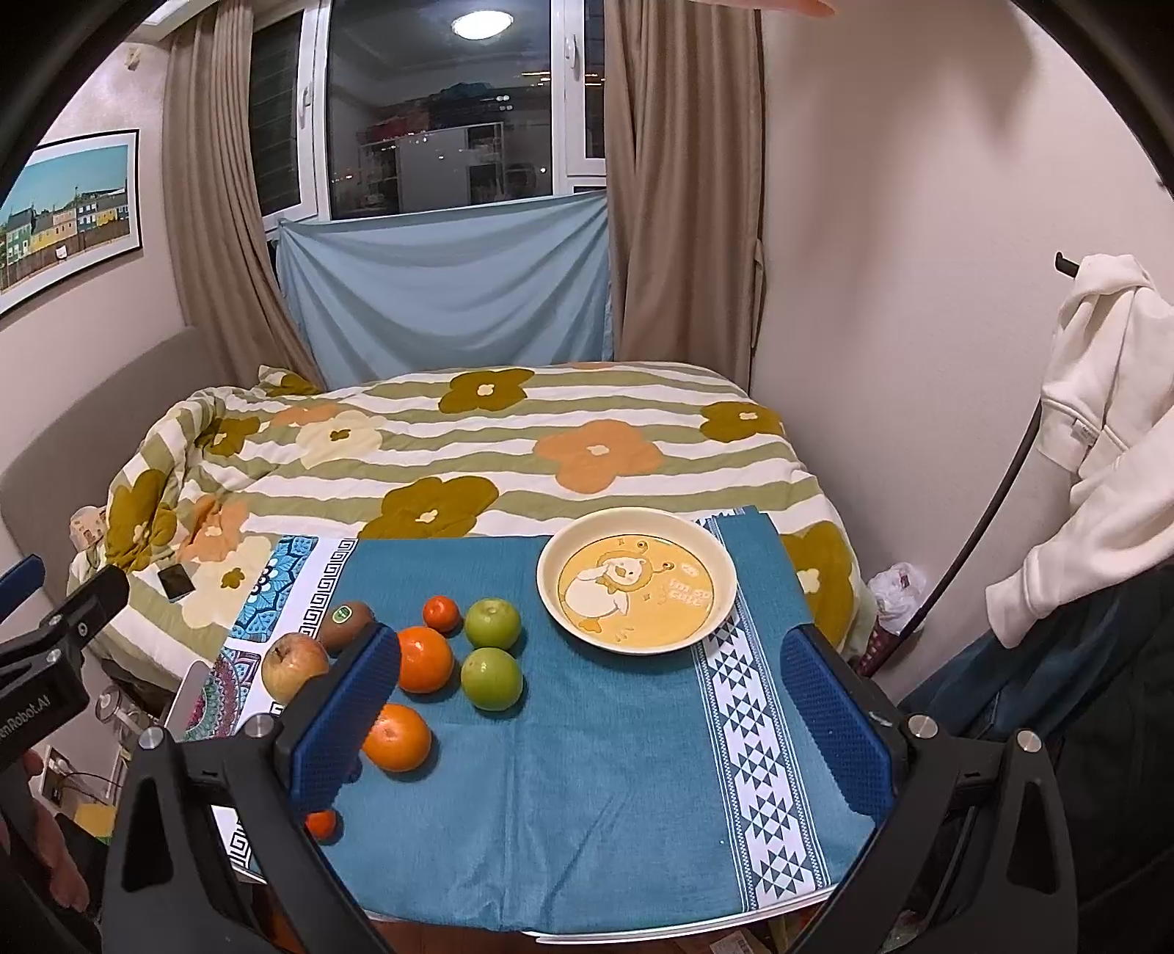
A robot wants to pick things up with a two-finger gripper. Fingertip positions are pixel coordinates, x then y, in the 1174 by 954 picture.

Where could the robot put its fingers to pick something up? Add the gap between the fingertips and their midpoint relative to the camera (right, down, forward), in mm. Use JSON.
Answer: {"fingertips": [[675, 578], [740, 573]], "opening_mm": 75, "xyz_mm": [129, 79, 469]}

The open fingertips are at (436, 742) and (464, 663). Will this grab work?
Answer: No

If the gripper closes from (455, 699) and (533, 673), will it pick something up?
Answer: Yes

